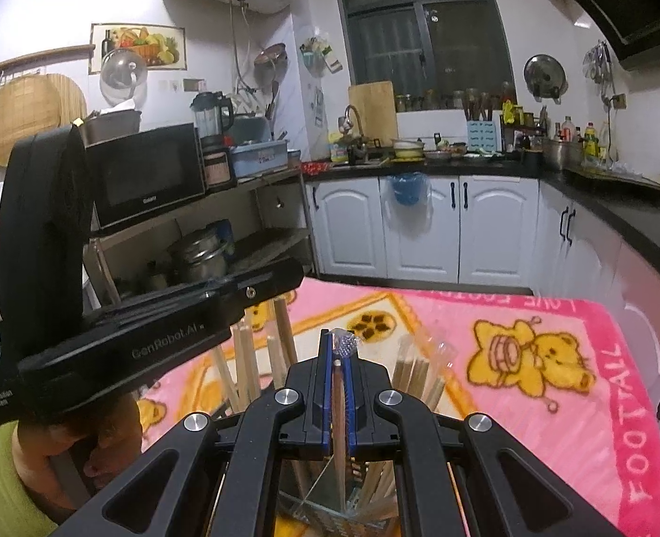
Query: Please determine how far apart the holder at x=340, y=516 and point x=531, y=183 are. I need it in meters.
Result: 1.448 m
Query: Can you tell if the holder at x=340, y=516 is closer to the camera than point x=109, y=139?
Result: Yes
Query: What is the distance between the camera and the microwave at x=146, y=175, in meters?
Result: 0.748 m
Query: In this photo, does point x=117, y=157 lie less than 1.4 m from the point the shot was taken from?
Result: Yes
